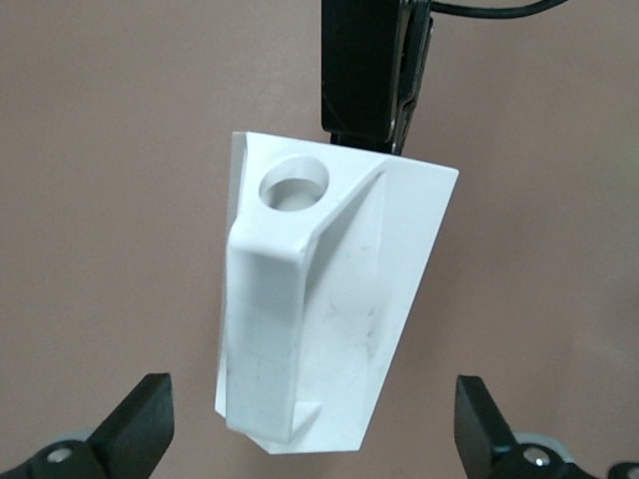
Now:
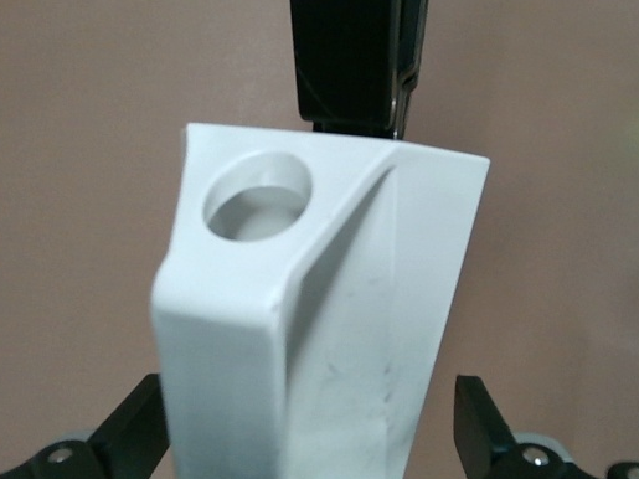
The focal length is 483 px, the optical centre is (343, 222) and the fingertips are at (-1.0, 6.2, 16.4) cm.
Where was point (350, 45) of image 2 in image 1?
[366, 79]
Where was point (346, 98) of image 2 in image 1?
[360, 120]
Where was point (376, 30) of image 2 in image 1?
[386, 71]
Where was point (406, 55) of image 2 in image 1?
[406, 86]
